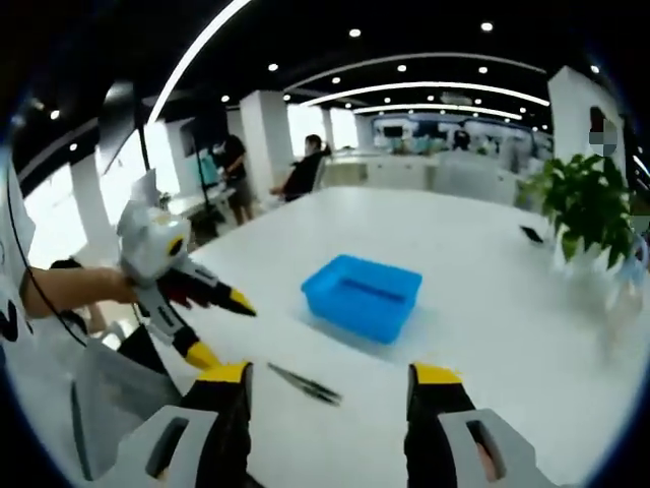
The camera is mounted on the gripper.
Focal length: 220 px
how far apart point (x=429, y=310) and the container at (x=364, y=294)
In centimeters, please. Approx. 12.2 centimeters
What's the camera depth reading for the tweezers, in centimeters? Approx. 25.0 centimeters
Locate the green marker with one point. Not found
